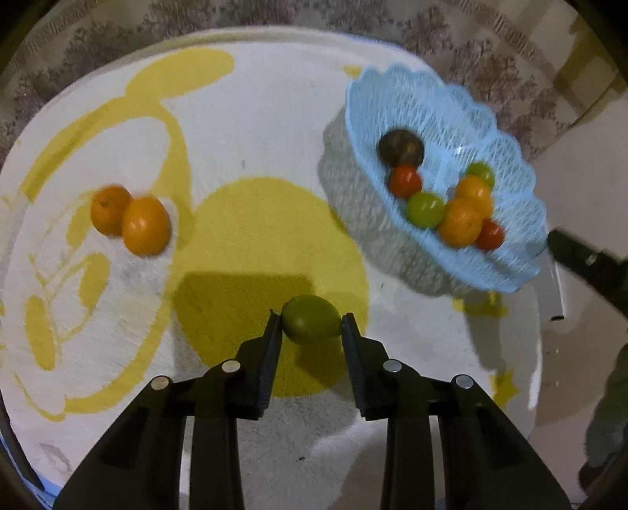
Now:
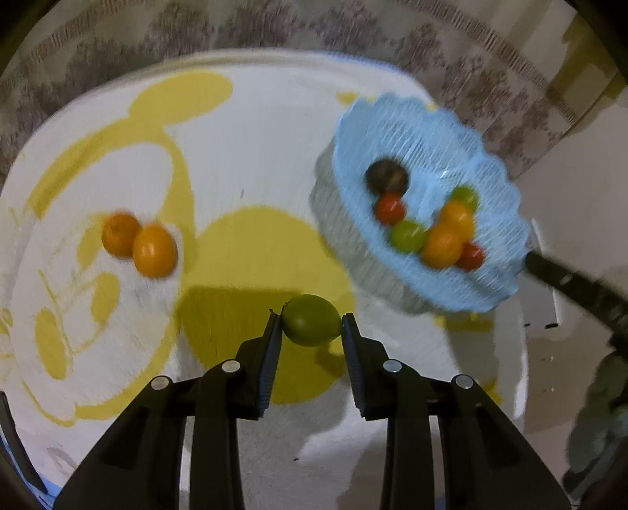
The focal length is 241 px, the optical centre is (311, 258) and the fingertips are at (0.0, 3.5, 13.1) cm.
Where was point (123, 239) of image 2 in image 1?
[113, 213]
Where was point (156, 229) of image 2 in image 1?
[148, 203]
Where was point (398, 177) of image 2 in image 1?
[413, 147]
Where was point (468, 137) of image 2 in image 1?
[481, 114]
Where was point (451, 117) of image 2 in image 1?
[464, 94]
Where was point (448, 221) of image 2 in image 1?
[466, 196]
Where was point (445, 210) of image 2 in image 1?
[461, 186]
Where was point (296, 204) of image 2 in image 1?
[302, 175]
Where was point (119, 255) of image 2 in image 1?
[109, 232]
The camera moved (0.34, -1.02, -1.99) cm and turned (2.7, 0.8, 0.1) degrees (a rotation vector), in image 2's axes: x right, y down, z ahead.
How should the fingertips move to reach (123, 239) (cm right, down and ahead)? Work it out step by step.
Same point in image 1: (113, 213)
Lens distortion: too large to triangulate
Estimated depth ≈ 14.4 cm
Right of the camera ≈ -14.4 cm
Down from the camera ≈ -1.5 cm
Offset = (right, down, depth) - fingertips = (-14.4, -1.5, 14.4) - (0.0, 3.5, 13.1) = (-14.4, -5.0, 1.3) cm
Between the fingers? no
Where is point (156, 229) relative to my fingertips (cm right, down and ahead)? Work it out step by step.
Same point in image 1: (148, 203)
Lens distortion: too large to triangulate
Estimated depth ≈ 15.1 cm
Right of the camera ≈ -11.4 cm
Down from the camera ≈ -2.2 cm
Offset = (right, down, depth) - fingertips = (-11.4, -2.2, 15.1) - (0.0, 3.5, 13.1) = (-11.4, -5.7, 2.0) cm
Between the fingers? no
